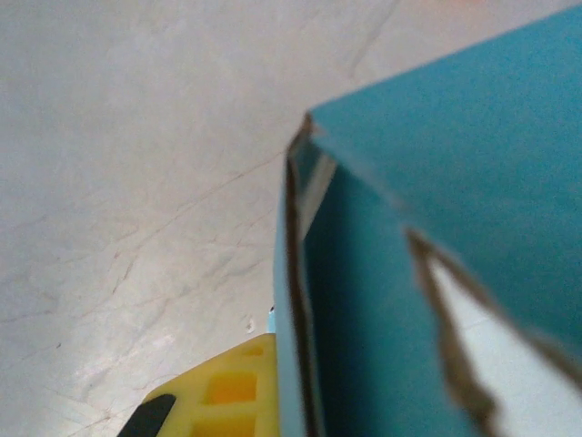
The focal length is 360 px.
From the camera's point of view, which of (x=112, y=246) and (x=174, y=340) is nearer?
(x=112, y=246)

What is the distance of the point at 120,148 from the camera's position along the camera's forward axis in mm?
169

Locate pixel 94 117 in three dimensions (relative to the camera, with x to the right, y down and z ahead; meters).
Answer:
(-0.088, -0.047, 0.162)

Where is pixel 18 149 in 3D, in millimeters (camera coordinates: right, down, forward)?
(-115, -30, 151)

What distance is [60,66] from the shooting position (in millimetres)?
153

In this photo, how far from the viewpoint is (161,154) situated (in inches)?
7.02

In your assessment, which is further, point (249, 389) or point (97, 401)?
point (97, 401)

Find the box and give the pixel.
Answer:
(455, 164)

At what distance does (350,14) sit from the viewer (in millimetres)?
213

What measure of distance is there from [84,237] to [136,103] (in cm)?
6.8

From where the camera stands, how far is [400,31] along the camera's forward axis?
232 millimetres

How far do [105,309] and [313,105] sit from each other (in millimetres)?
160

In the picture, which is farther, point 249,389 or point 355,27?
point 355,27

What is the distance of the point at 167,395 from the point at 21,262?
0.138m

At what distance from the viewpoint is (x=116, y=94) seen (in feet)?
0.540

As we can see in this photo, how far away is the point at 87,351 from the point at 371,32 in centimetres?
24.3

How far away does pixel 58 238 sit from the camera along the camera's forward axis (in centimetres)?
16.4

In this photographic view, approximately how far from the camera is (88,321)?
176 millimetres
